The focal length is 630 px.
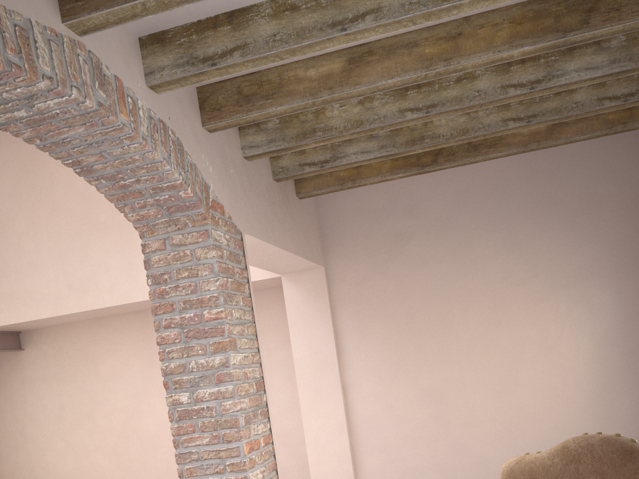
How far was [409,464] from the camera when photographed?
16.5 feet

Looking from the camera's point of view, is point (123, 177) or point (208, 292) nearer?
point (123, 177)

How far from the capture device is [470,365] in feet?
16.5

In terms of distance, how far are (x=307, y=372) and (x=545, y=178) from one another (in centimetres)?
246

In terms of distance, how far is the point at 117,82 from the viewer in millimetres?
2672

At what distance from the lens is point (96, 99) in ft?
8.20

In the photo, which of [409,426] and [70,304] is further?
[70,304]

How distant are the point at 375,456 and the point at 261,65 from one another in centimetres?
345

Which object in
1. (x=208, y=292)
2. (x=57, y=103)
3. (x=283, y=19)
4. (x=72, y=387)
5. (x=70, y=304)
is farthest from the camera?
(x=72, y=387)

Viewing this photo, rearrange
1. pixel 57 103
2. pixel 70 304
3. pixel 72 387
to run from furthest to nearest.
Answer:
pixel 72 387 → pixel 70 304 → pixel 57 103

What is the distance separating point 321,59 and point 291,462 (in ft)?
13.3

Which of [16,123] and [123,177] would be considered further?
[123,177]

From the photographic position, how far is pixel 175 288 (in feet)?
10.7

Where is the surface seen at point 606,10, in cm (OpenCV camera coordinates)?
(123, -95, 299)

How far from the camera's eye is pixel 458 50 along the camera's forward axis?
3.13m

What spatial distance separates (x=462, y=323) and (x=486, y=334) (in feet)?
0.69

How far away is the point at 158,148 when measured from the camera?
2880 mm

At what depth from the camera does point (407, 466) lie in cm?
504

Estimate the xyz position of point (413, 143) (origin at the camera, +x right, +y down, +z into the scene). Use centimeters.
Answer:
(60, -58, 422)

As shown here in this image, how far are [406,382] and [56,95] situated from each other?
3.65m

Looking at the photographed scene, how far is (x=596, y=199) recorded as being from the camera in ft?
16.4

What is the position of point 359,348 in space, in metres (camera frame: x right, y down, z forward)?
(0.34, 0.91, 5.30)

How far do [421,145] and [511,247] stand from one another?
4.64ft
